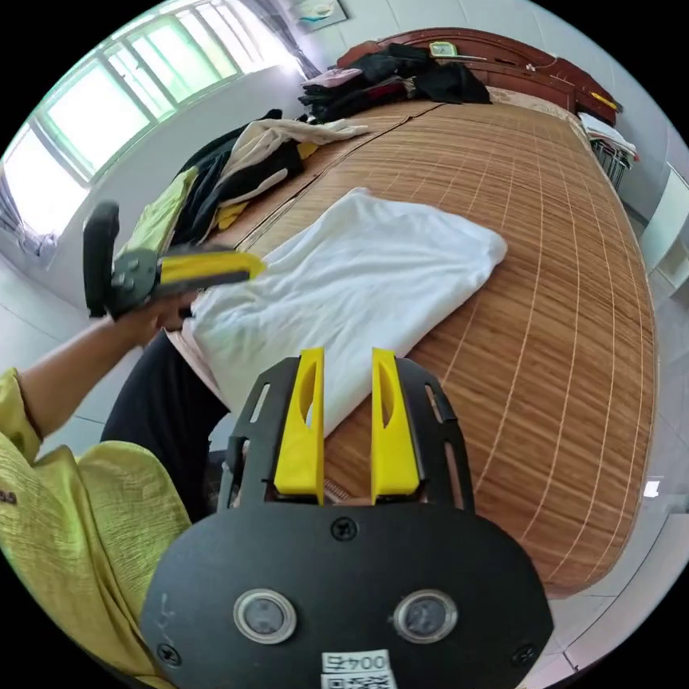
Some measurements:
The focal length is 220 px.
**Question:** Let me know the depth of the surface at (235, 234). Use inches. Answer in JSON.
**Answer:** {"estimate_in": 19.9}

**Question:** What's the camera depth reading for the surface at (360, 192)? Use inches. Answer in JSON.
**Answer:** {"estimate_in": 14.1}

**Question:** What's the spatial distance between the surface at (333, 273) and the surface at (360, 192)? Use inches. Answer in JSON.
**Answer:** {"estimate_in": 7.4}

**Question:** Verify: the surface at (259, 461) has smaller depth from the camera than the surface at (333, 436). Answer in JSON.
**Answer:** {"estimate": true}

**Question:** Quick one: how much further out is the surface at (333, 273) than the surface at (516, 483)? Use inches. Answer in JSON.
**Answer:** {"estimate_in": 6.9}

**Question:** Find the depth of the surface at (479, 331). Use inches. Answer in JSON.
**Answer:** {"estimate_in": 9.1}

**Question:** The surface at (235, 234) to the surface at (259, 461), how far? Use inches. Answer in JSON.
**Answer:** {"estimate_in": 23.9}

